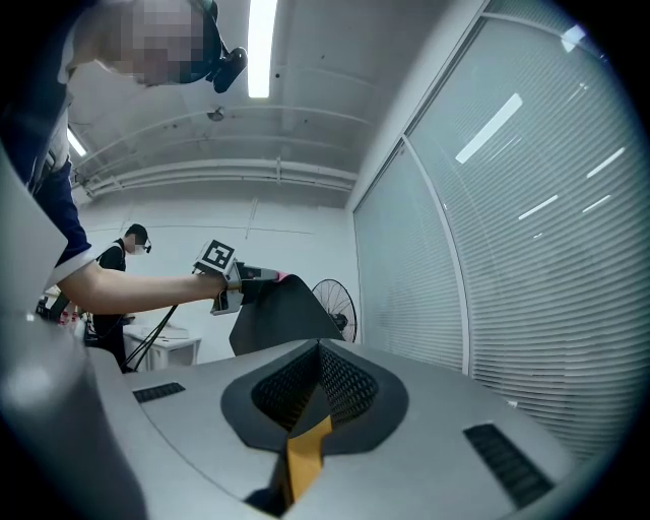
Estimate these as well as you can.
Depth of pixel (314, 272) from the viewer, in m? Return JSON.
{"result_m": 1.79}
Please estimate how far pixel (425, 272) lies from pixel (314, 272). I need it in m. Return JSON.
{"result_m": 1.21}
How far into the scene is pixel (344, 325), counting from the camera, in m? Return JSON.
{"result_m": 1.25}
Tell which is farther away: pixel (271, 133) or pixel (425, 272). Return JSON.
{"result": "pixel (271, 133)"}
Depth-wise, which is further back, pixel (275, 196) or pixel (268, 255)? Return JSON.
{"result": "pixel (275, 196)"}
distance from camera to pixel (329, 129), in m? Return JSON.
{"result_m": 1.80}
